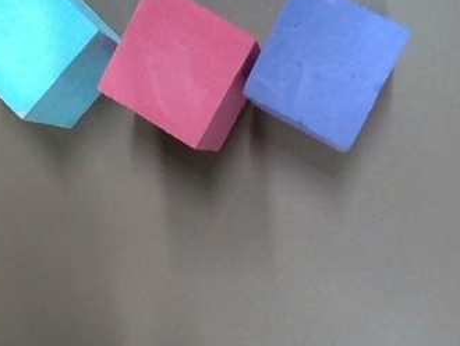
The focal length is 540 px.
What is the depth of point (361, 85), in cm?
25.1
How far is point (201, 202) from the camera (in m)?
0.329
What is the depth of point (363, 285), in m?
0.322
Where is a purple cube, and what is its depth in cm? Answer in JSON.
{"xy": [331, 53], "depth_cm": 25.1}
